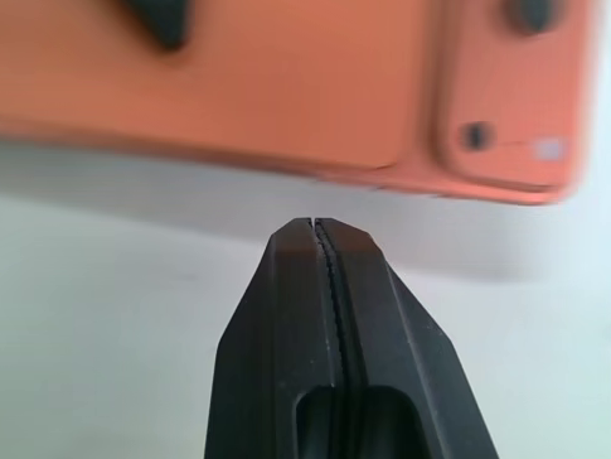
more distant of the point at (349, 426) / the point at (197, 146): the point at (197, 146)
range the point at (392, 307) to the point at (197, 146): 5cm
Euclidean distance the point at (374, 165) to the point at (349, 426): 6cm
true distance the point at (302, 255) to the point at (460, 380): 3cm
